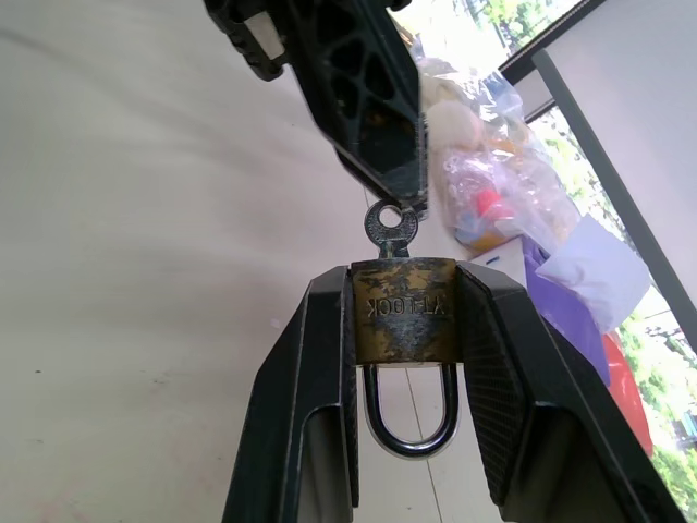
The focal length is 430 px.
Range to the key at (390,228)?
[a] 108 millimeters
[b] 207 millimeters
a
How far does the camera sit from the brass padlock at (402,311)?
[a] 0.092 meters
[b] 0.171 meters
a
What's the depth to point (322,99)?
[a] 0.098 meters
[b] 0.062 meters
a
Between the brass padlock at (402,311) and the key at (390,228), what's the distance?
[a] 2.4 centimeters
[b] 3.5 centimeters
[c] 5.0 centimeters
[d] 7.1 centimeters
a
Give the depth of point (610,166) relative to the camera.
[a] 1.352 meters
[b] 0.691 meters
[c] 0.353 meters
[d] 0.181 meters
b
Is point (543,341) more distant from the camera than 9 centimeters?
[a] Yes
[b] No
b
